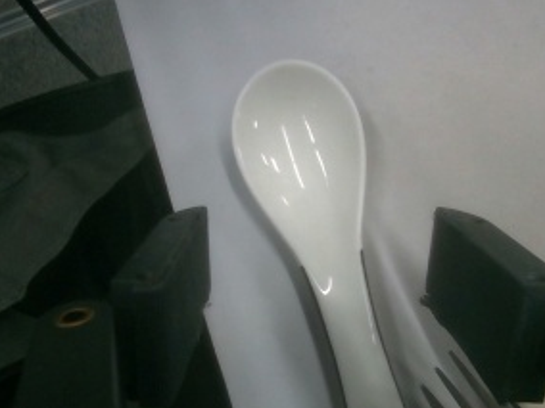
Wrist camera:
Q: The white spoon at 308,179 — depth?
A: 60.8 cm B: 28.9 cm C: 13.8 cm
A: C
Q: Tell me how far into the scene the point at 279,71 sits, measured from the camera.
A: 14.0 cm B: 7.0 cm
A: A
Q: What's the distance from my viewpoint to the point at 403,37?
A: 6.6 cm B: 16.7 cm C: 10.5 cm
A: B
